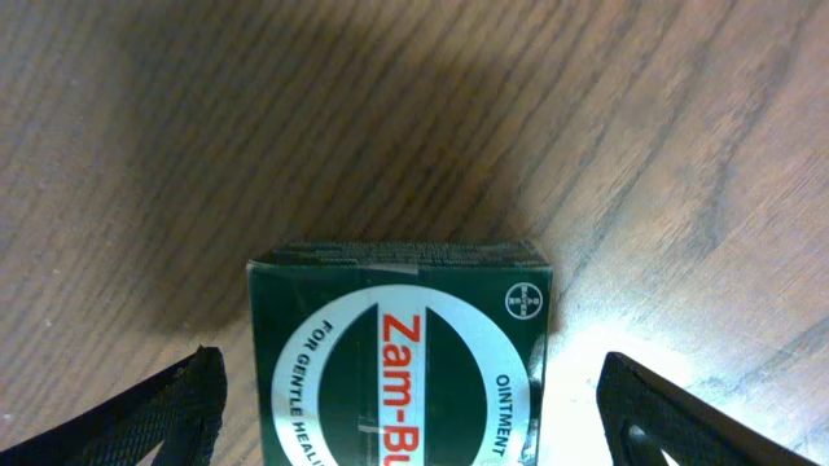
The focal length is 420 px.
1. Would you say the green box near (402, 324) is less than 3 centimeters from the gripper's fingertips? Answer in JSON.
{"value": true}
